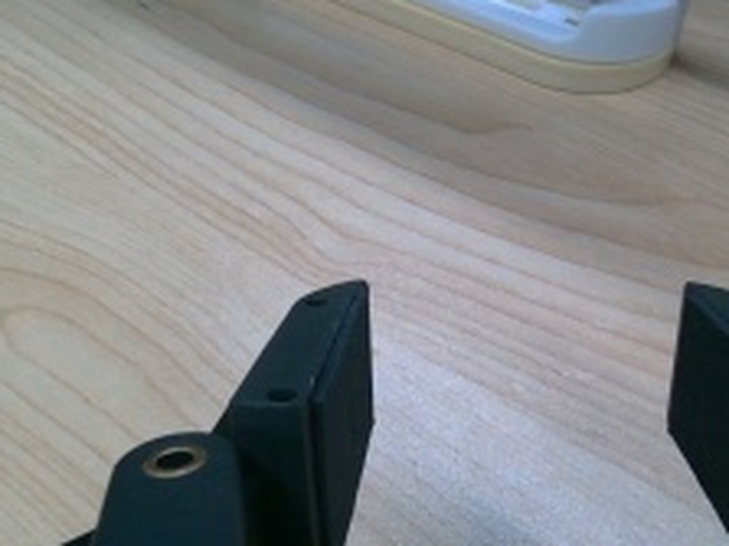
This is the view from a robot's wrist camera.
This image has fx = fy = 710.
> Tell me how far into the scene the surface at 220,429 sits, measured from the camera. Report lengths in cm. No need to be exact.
Approx. 8 centimetres
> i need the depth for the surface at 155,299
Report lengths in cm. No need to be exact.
Approx. 17 centimetres
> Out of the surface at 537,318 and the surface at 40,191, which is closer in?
The surface at 537,318
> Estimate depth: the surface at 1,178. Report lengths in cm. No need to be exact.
Approx. 20 centimetres
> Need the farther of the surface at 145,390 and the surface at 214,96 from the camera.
The surface at 214,96
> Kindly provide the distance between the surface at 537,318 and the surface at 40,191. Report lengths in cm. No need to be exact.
Approx. 13 centimetres
